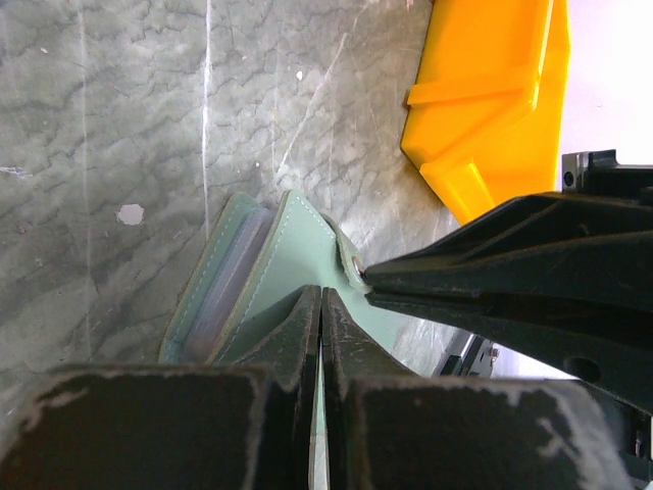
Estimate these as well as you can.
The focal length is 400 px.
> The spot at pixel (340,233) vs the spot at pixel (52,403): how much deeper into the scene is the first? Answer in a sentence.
The depth of the spot at pixel (340,233) exceeds that of the spot at pixel (52,403) by 0.133 metres.
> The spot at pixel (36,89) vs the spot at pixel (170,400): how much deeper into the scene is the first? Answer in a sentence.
The depth of the spot at pixel (36,89) exceeds that of the spot at pixel (170,400) by 0.066 metres.
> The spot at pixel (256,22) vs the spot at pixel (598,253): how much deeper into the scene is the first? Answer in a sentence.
The depth of the spot at pixel (256,22) exceeds that of the spot at pixel (598,253) by 0.044 metres.
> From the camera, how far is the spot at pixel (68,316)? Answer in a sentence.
The spot at pixel (68,316) appears at a camera distance of 0.107 metres.
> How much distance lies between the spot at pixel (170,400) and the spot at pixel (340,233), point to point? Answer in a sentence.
Measured in 3D, the distance from the spot at pixel (170,400) to the spot at pixel (340,233) is 0.136 metres.
